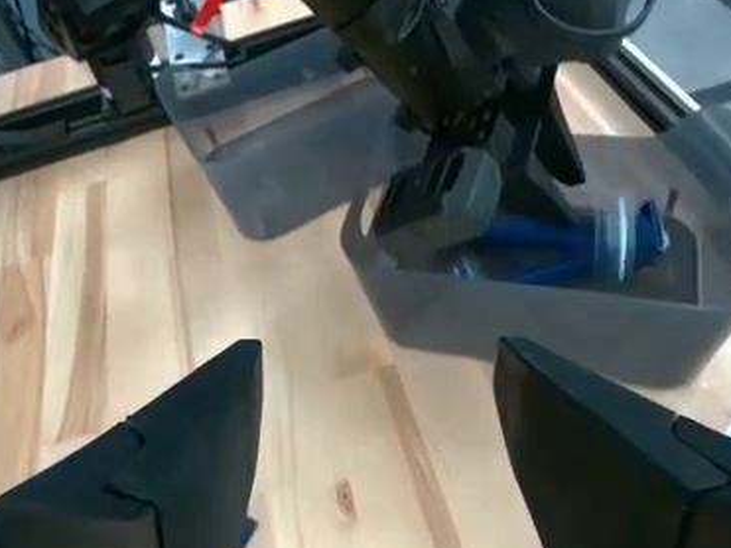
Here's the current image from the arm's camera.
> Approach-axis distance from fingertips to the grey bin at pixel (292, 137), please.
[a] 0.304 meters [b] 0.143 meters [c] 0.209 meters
a
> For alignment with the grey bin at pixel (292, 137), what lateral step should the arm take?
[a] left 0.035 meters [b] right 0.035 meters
a
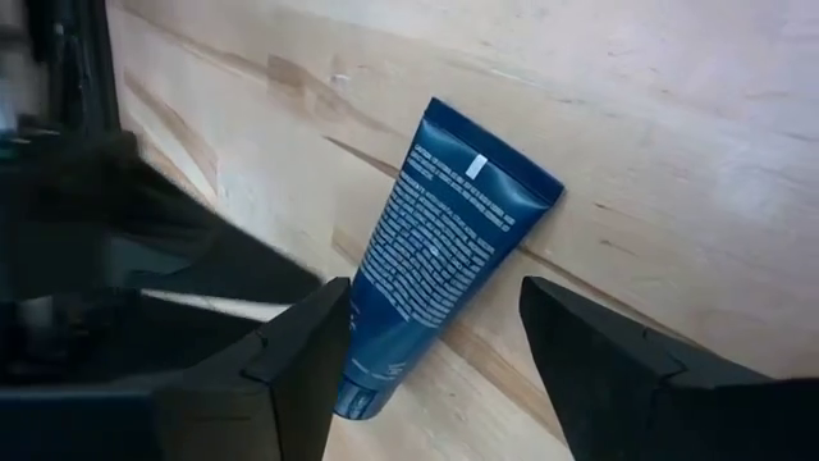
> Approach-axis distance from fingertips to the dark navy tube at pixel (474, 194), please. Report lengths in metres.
0.007 meters
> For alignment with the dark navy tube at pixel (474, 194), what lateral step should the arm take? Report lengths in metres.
Right 0.007 meters
